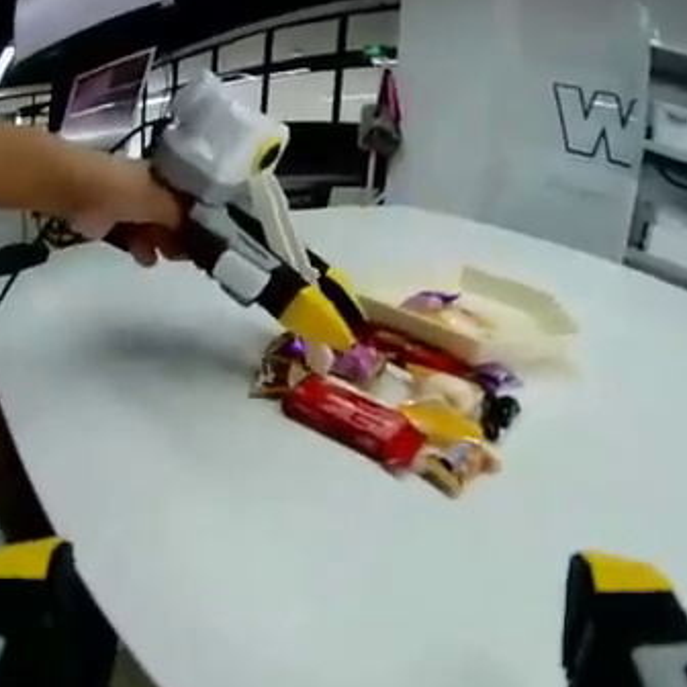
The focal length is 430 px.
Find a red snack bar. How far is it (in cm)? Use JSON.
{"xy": [319, 403], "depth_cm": 23.8}
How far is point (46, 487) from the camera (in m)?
0.175
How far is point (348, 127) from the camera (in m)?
2.776
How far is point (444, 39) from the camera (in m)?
2.031
